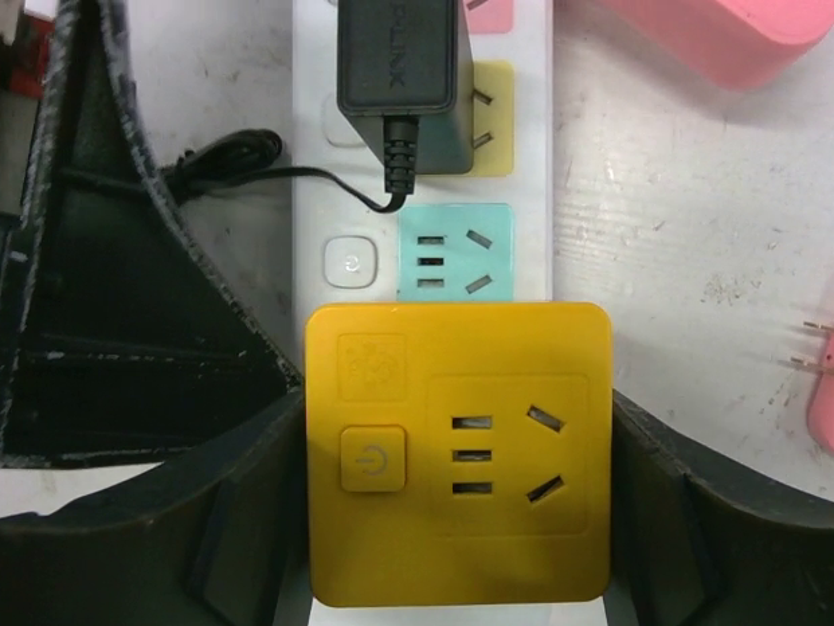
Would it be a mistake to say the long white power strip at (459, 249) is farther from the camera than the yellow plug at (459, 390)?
no

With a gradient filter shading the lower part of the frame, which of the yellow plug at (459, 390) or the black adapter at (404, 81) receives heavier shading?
the yellow plug

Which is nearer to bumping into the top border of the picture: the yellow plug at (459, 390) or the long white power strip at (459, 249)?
the long white power strip

